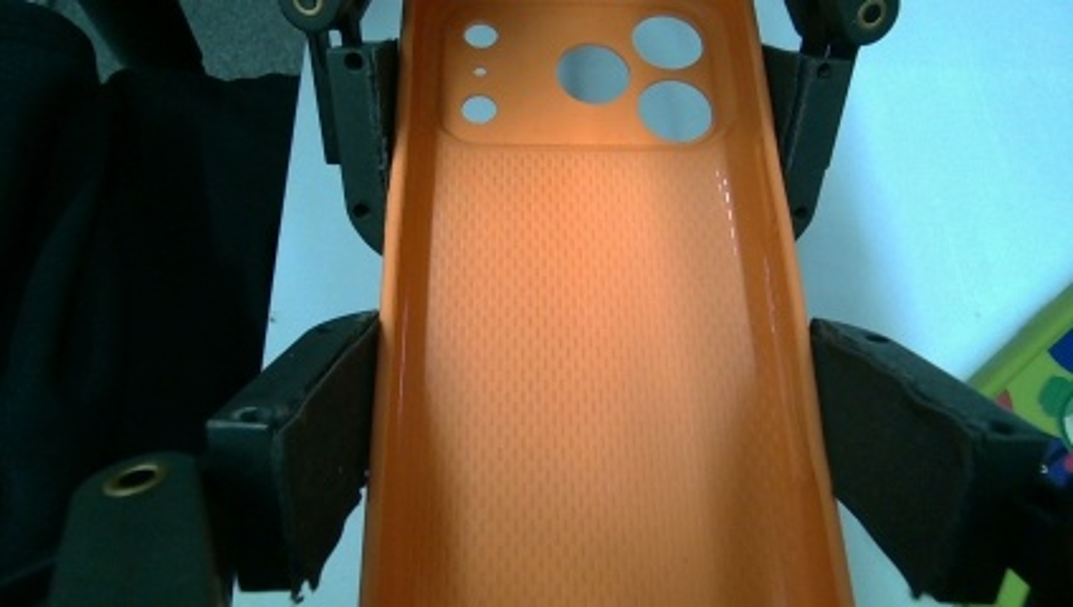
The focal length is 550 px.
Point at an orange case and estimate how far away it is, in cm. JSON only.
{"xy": [601, 464], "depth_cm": 8.7}
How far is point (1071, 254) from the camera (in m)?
0.21
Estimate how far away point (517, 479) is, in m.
0.09
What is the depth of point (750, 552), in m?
0.08
